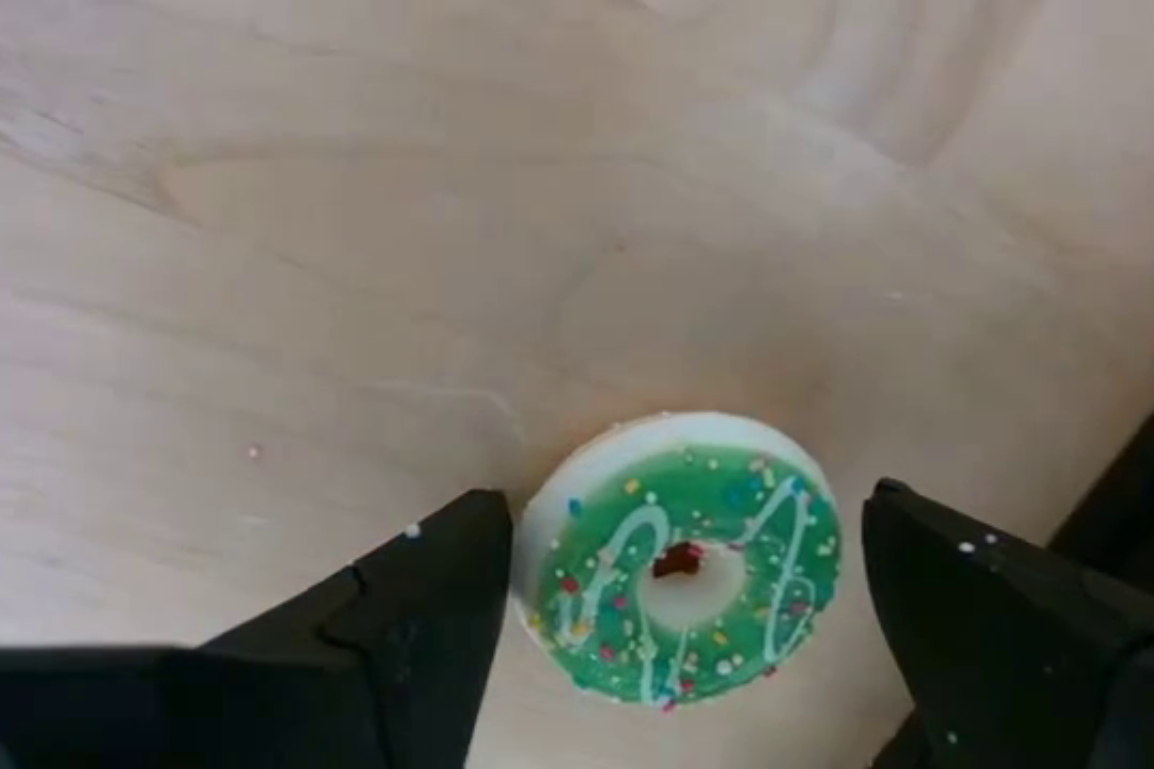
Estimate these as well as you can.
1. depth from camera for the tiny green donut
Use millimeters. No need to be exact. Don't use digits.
Ninety-two millimetres
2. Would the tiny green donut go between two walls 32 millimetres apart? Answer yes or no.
No
